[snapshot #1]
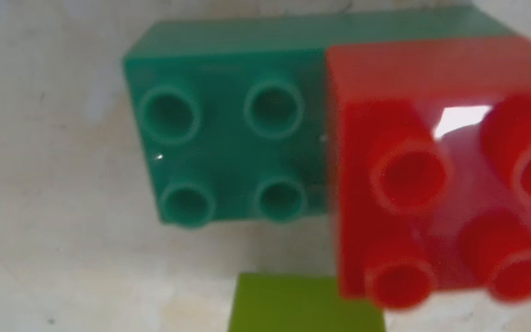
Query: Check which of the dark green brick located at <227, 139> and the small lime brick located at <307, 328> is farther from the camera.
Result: the small lime brick
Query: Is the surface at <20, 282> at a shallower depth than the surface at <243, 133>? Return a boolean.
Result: false
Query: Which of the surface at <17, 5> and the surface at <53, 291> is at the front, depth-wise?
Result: the surface at <17, 5>
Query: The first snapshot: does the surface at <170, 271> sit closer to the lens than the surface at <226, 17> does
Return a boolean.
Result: false
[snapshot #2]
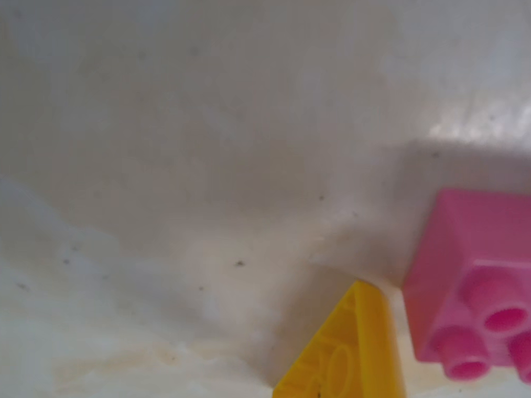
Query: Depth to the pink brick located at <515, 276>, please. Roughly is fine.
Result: about 54 millimetres
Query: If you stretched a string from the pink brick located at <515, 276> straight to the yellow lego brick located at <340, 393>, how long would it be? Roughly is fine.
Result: about 42 millimetres
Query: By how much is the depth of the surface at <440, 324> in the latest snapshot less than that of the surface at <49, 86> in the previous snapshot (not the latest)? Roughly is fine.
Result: 22 millimetres
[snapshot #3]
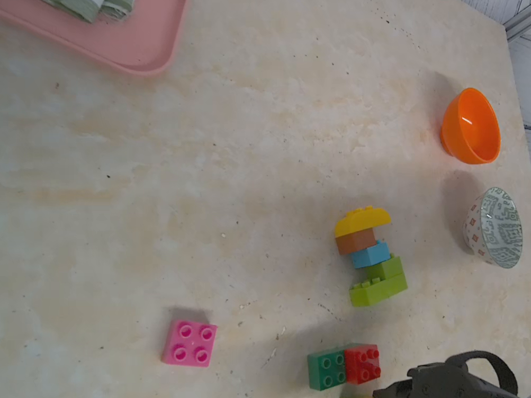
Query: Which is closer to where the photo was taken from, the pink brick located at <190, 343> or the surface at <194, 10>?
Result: the pink brick located at <190, 343>
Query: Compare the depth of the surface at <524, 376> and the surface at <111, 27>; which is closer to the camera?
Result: the surface at <111, 27>
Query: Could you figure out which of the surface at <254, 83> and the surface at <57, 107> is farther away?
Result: the surface at <254, 83>
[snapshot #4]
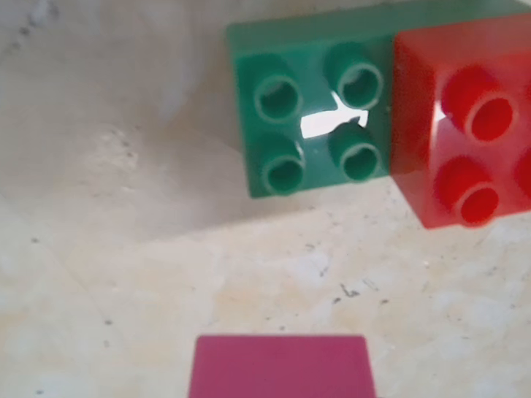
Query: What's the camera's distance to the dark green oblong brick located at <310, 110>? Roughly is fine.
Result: about 97 millimetres
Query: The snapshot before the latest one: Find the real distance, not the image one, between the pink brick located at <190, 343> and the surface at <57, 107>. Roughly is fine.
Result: about 192 millimetres
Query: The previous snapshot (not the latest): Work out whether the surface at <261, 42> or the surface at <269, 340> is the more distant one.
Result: the surface at <261, 42>
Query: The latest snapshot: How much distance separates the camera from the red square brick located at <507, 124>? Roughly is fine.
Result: about 80 millimetres
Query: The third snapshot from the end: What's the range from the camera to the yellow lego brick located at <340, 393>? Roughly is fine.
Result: about 71 millimetres
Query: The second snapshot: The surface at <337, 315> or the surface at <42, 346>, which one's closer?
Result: the surface at <337, 315>
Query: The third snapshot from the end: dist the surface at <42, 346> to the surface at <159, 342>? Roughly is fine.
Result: about 36 millimetres
